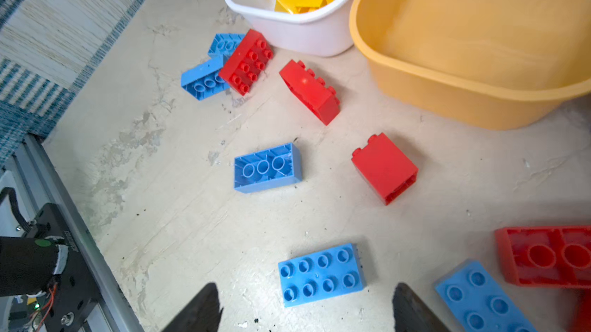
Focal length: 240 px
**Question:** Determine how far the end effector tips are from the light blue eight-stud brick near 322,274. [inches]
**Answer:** ~3.7 in

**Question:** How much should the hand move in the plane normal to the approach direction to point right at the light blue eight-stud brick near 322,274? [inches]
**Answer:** right: 0.5 in / down: 2.5 in

